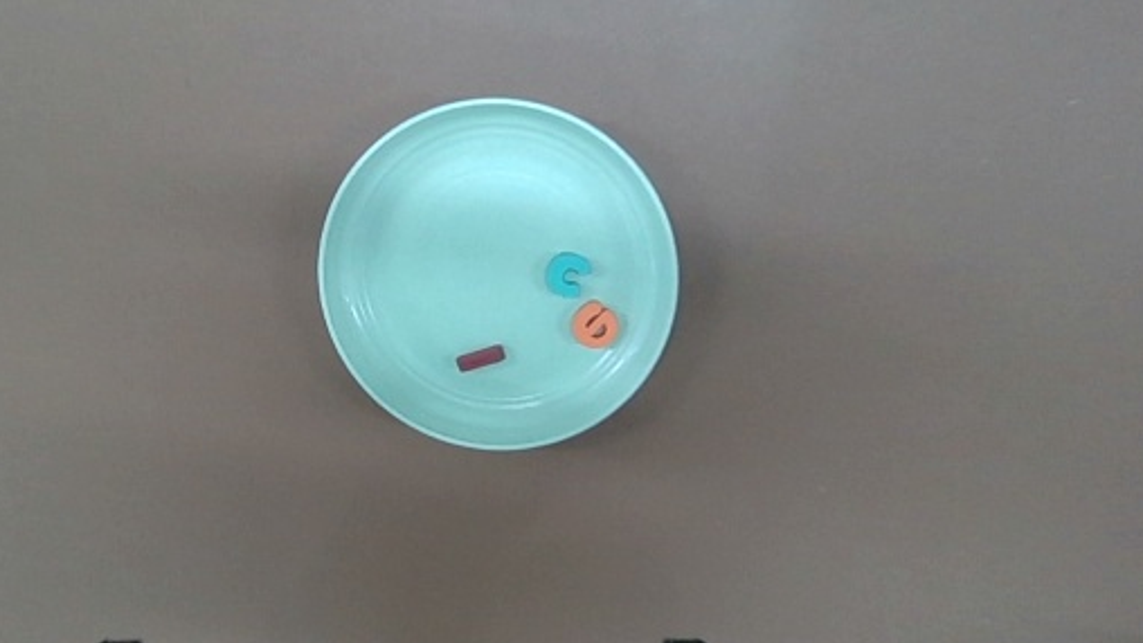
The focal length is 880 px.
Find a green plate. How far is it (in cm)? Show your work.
Location: (451, 216)
Edges: (318, 274), (676, 274)
Span in the image = 676 - 318 = 358 px
Real span ≈ 19.6 cm
Distance from the camera = focal length · real span / span in the image = 880 · 19.6 / 358 = 48.2 cm
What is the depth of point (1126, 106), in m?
0.439
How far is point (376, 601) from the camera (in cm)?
57.5
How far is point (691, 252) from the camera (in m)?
0.486
